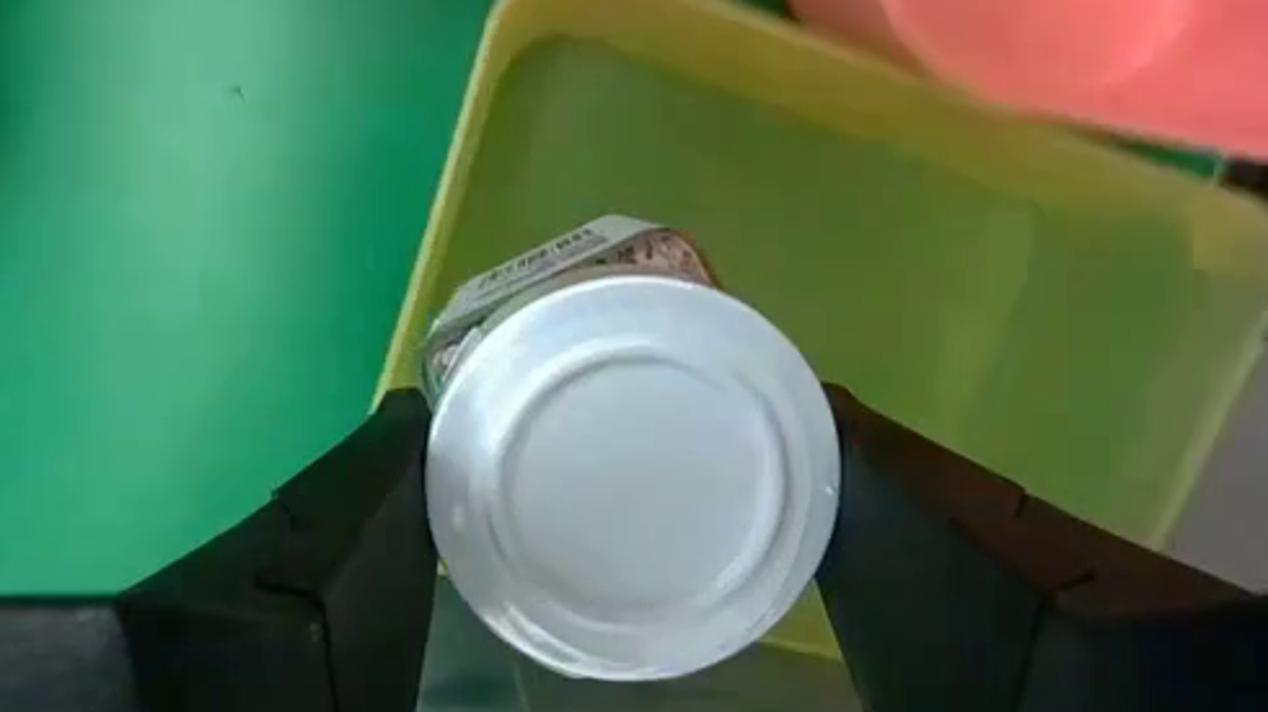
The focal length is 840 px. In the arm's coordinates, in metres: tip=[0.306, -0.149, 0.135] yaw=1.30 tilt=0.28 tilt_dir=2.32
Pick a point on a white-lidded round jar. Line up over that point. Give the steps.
White-lidded round jar: pixel (627, 472)
Going straight down, the gripper lands at: (615, 433)
Error right in the picture ≈ -0.002 m
Error up in the picture ≈ 0.001 m
Picture right, in the arm's axes = (cos(yaw), sin(yaw)) = (cos(1.30), sin(1.30)) = (0.267, 0.964)
Picture up, in the arm's axes = (-sin(yaw), cos(yaw)) = (-0.964, 0.267)
Move = error right × picture right + error up × picture up = -0.002 × (0.267, 0.964) + 0.001 × (-0.964, 0.267) = (-0.001, -0.002) m
Goal = tip + move = (0.306, -0.149) + (-0.001, -0.002) = (0.305, -0.151) m
Distance to move = √((-0.001)² + (-0.002)²) = 0.002 m
Lined up before moving (within 0.02 m)? 0.002 < 0.02, so yes
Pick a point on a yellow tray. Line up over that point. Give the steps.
Yellow tray: pixel (919, 257)
Going straight down, the gripper lands at: (615, 433)
Error right in the picture ≈ 0.120 m
Error up in the picture ≈ 0.012 m
Picture right, in the arm's axes = (cos(yaw), sin(yaw)) = (cos(1.30), sin(1.30)) = (0.267, 0.964)
Picture up, in the arm's axes = (-sin(yaw), cos(yaw)) = (-0.964, 0.267)
Move = error right × picture right + error up × picture up = 0.120 × (0.267, 0.964) + 0.012 × (-0.964, 0.267) = (0.020, 0.119) m
Goal = tip + move = (0.306, -0.149) + (0.020, 0.119) = (0.326, -0.030) m
Distance to move = √(0.020² + 0.119²) = 0.121 m
Lined up before moving (within 0.02 m)? 0.121 ≥ 0.02, so no
